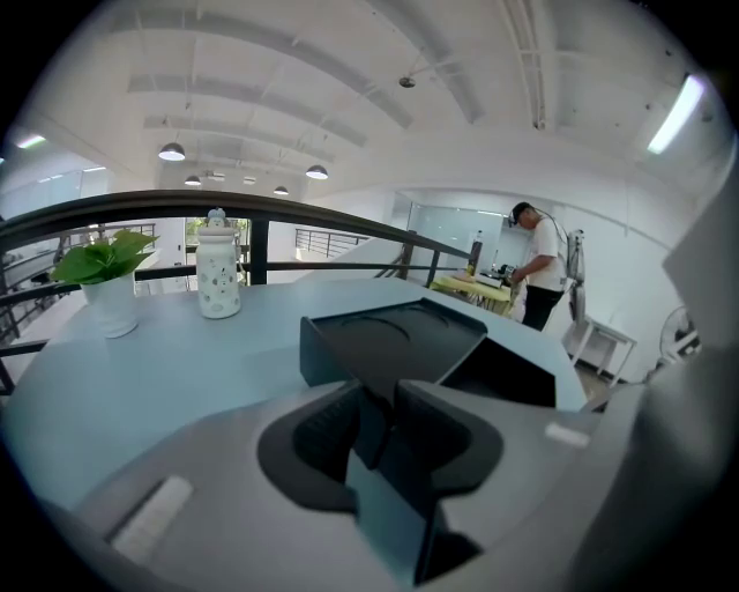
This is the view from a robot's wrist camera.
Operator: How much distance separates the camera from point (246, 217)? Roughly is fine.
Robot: About 467 millimetres from the camera.
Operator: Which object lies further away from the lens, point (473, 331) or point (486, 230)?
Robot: That's point (486, 230).
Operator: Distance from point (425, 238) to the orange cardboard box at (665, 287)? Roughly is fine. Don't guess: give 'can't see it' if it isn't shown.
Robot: can't see it
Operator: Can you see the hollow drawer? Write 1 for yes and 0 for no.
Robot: 1
